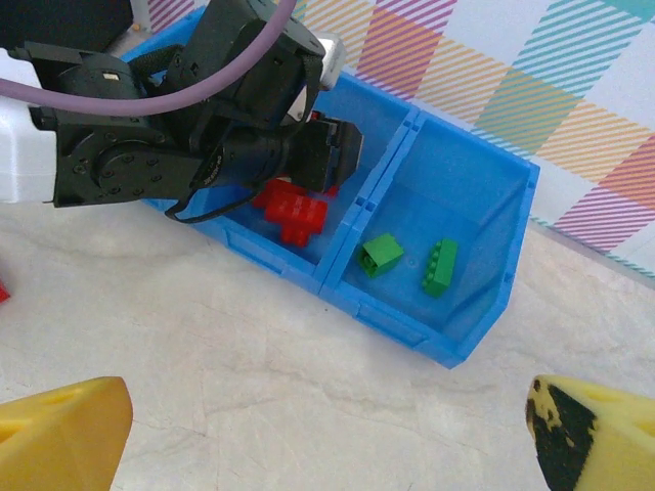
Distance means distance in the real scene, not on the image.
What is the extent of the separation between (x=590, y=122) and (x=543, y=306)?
0.225m

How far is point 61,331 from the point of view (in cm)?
37.5

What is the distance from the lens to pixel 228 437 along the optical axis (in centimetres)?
35.5

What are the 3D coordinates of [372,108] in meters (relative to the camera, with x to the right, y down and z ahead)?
(0.060, -0.167, 0.487)

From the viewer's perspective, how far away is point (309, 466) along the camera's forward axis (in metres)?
0.354

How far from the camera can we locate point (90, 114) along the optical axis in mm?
185

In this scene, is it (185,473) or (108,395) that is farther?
(185,473)

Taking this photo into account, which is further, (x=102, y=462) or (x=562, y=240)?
(x=562, y=240)

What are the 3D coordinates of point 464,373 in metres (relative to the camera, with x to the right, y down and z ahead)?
(0.151, 0.136, 0.428)

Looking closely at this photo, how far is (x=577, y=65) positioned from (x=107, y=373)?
0.569 meters

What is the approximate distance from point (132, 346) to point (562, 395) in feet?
1.256

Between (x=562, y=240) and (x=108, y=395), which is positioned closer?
(x=108, y=395)

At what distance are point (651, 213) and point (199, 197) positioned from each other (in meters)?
0.556

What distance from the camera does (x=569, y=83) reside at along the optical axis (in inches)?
17.54

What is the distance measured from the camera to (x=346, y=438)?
373mm

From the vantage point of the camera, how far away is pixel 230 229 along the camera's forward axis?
0.403 m

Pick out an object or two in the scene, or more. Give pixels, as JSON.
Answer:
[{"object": "bin", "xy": [408, 316]}]

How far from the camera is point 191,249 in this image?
446 mm
